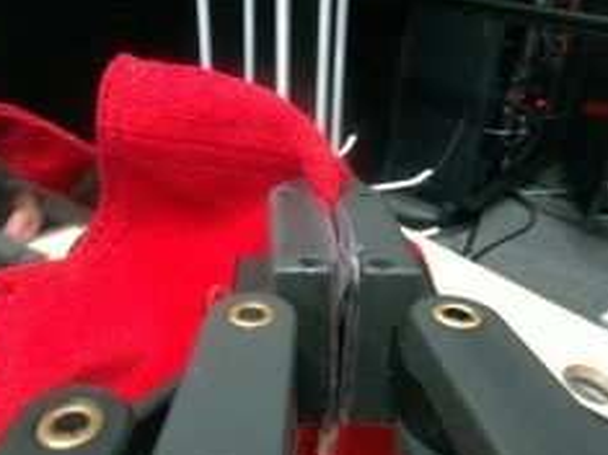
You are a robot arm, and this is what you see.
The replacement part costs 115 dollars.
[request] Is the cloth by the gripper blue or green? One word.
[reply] Red
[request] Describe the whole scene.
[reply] A dark gripper with brass-coloured rings at its joints is pinching a piece of red cloth. Behind it are several pale vertical rods and a dark area with cables. A pale flat surface with a round hole is on the right, above a grey floor.
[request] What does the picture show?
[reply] A close view of a dark two-fingered gripper holding a fold of red fabric, with pale rods and cables in the background.
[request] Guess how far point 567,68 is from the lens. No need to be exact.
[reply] 202 centimeters
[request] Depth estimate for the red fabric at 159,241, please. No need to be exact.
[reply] 14 centimeters
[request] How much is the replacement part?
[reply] 115 dollars
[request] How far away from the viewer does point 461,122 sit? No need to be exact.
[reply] 176 centimeters
